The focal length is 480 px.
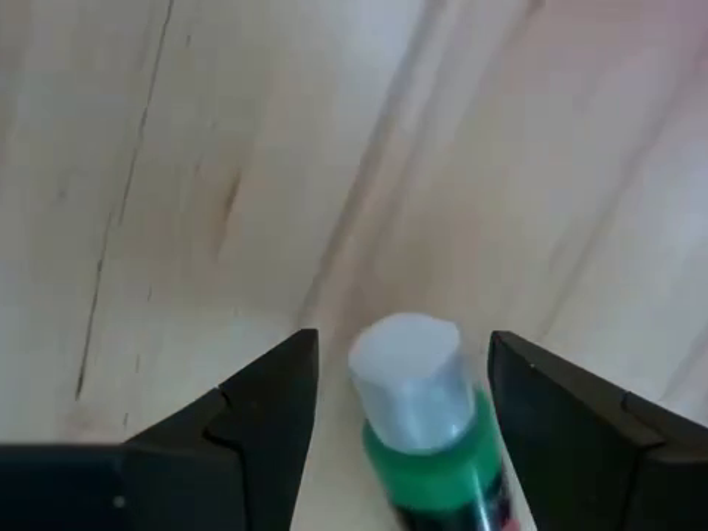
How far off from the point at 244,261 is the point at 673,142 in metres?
0.119

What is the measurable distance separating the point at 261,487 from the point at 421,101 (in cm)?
8.5

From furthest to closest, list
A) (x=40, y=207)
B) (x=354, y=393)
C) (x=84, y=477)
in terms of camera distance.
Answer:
(x=354, y=393), (x=40, y=207), (x=84, y=477)

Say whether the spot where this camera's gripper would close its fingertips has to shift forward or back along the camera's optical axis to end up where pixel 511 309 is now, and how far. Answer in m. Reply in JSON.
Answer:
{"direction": "forward", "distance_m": 0.027}

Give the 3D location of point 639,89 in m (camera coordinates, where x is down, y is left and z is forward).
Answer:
(-0.045, -0.073, 0.121)

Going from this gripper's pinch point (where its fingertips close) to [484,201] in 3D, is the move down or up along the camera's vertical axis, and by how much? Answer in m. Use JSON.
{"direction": "up", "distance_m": 0.036}

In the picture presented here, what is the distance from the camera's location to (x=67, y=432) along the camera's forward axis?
11.8cm

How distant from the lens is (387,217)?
0.117 m

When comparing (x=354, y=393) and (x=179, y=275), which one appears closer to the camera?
(x=179, y=275)

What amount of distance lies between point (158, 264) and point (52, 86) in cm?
4.0

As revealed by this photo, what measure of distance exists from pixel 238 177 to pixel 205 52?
2.6cm

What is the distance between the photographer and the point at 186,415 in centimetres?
6.6

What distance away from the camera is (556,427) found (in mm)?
76

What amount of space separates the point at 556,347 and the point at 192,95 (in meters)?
0.122

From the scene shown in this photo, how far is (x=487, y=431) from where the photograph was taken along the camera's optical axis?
0.113 meters

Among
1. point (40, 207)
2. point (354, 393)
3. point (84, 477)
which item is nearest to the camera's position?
point (84, 477)

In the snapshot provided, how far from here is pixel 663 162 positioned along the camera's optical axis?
130 mm

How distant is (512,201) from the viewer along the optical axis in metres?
0.124

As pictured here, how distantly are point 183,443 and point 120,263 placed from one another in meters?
0.062

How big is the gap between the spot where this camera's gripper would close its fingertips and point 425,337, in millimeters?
6

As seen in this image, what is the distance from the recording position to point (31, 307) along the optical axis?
0.105 metres

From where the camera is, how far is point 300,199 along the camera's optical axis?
11.1cm

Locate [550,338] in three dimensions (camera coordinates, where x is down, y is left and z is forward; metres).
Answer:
(0.022, -0.060, 0.143)

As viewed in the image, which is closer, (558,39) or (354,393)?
(558,39)

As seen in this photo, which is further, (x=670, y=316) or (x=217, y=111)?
(x=670, y=316)

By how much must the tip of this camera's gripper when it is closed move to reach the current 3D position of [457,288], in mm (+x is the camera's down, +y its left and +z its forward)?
(-13, -16, 20)

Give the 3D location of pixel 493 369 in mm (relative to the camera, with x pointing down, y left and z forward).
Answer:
(22, -30, 102)
